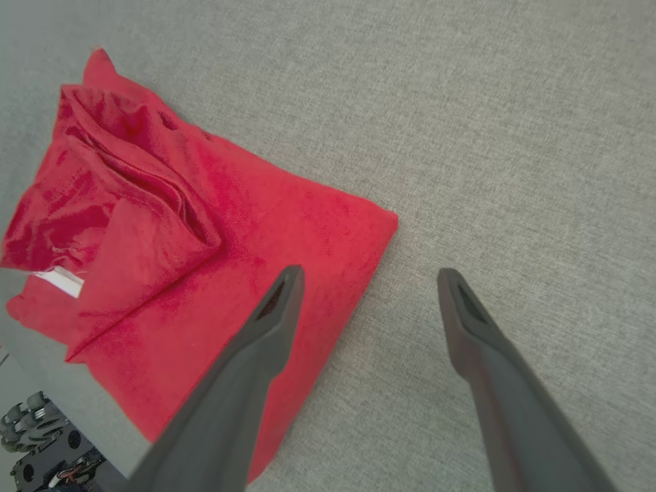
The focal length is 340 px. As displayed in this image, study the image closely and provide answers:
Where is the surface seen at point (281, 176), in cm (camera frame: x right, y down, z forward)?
(-2.2, -3.4, 16.8)

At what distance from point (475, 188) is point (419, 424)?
113mm

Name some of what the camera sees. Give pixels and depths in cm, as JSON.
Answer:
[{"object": "small white label", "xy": [60, 280], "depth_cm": 23.2}]

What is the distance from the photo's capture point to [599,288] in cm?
13.3

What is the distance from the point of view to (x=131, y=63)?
0.832 ft

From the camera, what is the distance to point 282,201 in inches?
6.41

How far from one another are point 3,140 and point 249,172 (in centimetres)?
27.8

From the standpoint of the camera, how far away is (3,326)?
279 millimetres

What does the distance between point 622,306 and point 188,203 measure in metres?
0.198

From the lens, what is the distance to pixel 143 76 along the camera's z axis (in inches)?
9.70

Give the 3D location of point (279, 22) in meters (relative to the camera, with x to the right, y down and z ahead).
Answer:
(-0.031, -0.143, 0.215)

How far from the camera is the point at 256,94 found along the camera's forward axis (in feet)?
0.686

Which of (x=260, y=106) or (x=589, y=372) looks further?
(x=260, y=106)

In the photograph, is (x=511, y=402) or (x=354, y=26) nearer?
(x=511, y=402)

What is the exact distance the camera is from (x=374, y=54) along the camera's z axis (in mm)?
188

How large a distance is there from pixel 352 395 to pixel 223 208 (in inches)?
4.39

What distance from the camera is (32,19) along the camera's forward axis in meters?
0.321
